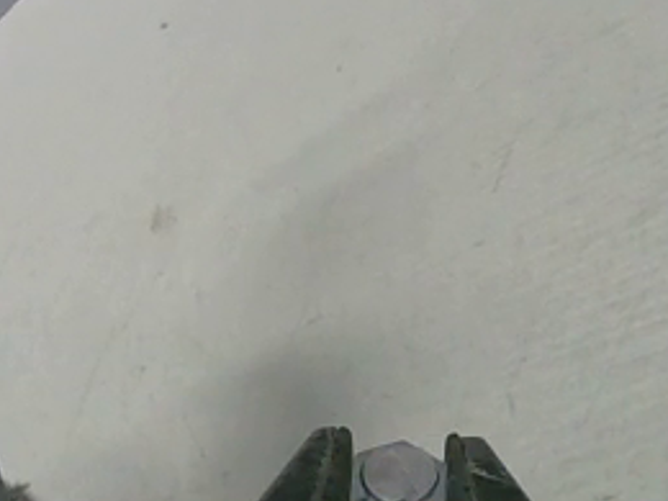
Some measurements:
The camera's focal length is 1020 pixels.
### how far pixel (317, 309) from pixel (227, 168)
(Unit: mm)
99mm

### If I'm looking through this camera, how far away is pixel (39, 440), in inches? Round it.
17in

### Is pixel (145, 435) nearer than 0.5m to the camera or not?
Yes

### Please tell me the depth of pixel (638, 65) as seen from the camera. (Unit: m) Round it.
0.26m

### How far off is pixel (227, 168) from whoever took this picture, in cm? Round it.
40cm

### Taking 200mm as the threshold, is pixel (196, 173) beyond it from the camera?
Yes

